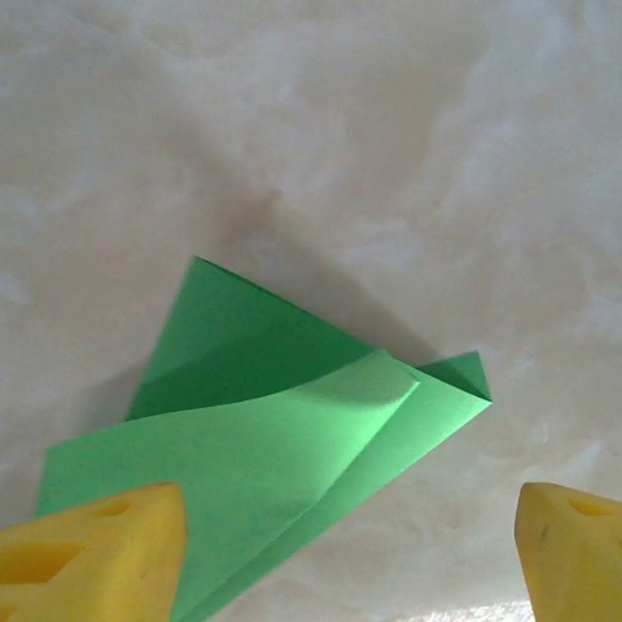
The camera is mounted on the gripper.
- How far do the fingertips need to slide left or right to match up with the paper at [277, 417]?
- Left by 0.7 in.
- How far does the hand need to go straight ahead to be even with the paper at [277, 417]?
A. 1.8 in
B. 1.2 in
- B. 1.2 in
